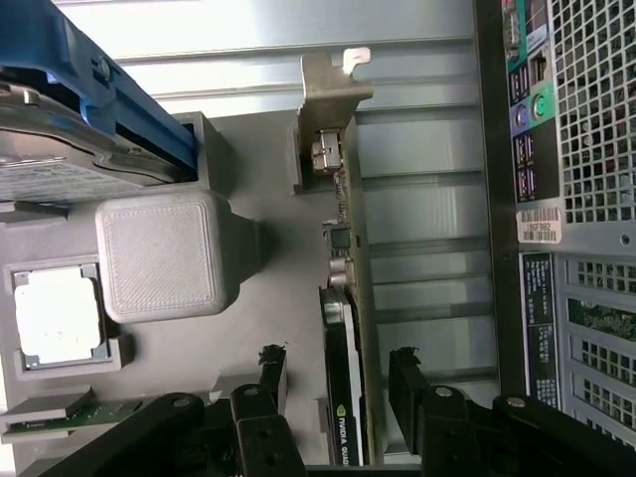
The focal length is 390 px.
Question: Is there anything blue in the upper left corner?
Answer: Yes, there is a blue plastic frame there.

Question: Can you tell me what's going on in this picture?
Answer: A black gripper is positioned around a graphics card standing in a grey tray of computer parts, with a computer case to the right.

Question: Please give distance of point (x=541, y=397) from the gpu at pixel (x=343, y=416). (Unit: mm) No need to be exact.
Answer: 135 millimetres.

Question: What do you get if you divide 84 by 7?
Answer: 12

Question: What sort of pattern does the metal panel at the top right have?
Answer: It has a grid of small holes, like a mesh.

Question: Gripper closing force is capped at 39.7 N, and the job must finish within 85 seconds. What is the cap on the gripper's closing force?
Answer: 39.7 N

